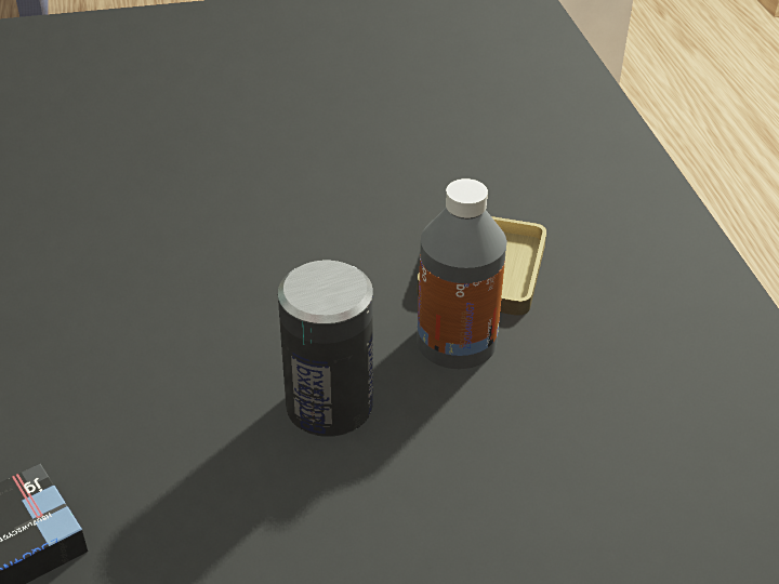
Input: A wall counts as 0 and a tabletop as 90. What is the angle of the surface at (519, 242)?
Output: 90°
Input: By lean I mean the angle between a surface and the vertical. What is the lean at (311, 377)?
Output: 0°
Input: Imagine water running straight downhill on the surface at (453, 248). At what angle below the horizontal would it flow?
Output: 57°
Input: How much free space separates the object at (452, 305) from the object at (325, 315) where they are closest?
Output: 60 mm
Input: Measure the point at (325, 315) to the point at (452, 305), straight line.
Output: 129 mm
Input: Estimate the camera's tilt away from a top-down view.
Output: 49°
